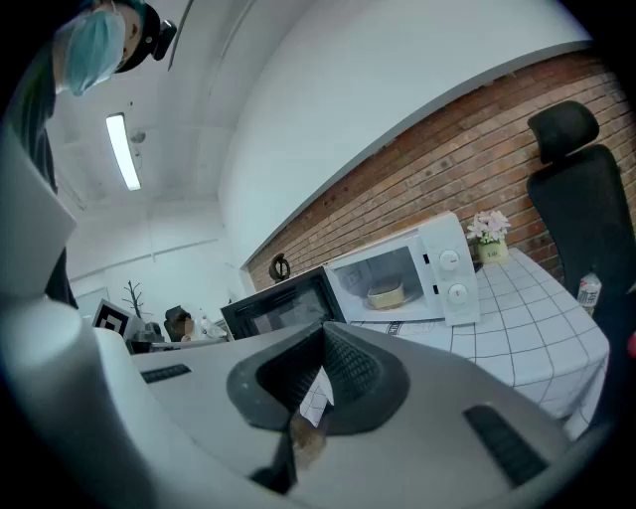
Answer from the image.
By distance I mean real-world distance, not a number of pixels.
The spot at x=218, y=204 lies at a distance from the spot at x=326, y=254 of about 300.3 cm.
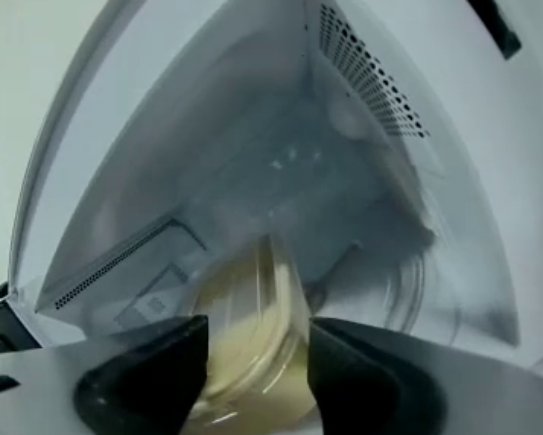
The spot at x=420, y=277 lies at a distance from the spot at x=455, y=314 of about 4.1 cm.
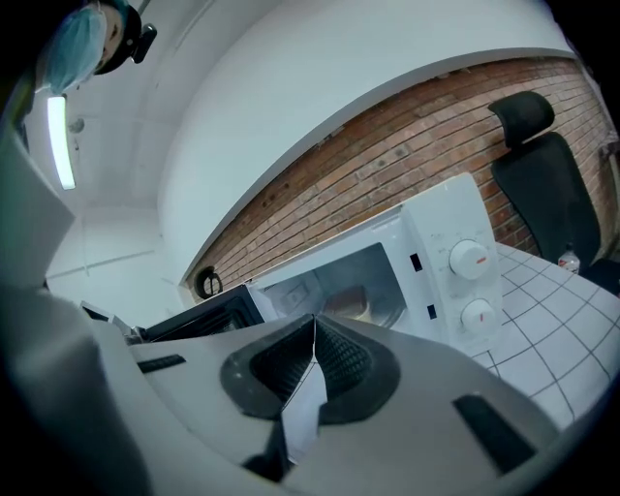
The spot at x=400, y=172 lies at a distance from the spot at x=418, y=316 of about 54.4 cm.
